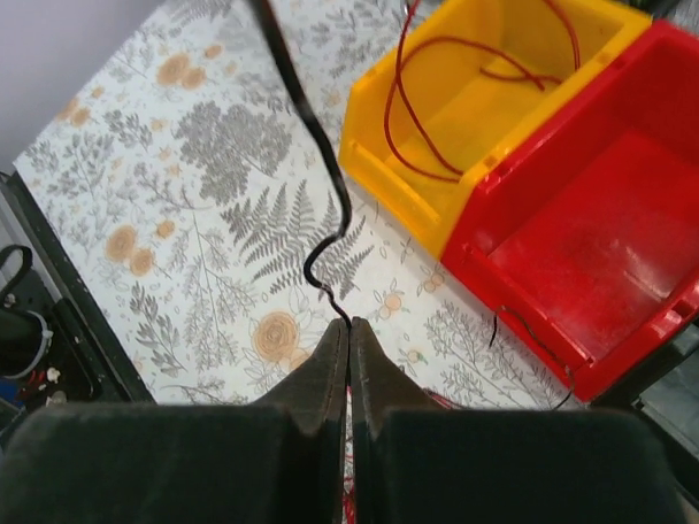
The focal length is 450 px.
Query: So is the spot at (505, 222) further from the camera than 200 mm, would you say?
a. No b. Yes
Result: b
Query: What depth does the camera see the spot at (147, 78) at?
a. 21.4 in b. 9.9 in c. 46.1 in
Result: a
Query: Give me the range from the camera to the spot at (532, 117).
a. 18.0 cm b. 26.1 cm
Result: b
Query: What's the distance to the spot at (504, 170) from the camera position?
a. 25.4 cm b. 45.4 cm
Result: a
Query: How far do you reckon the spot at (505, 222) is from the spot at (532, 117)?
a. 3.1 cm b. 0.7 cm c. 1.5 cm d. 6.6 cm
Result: d
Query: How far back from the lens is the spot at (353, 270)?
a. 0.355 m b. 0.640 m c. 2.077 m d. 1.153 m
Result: a
